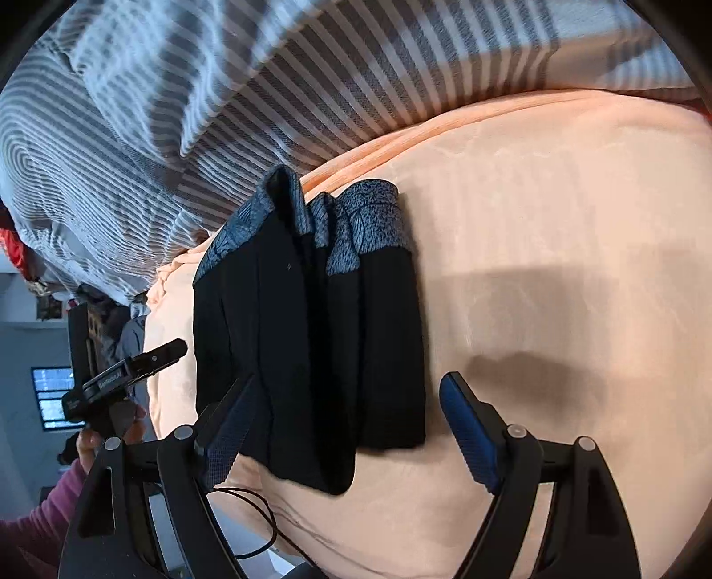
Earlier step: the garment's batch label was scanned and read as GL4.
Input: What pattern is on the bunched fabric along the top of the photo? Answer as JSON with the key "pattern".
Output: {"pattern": "stripes"}
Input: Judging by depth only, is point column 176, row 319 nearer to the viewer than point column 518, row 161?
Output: Nope
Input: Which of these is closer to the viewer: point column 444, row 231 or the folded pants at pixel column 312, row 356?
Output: folded pants at pixel column 312, row 356
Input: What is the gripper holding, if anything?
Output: The gripper's fingers are apart and it isn't holding anything.
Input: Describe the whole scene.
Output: A folded black garment with a mottled grey band lies on a peach-coloured sheet, with bunched striped fabric behind it. Two dark gripper fingers reach in from the bottom edge. At the left, a hand and a purple sleeve are visible near a black device, with a small window in the background.
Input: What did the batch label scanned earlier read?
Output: The batch label read GL4.
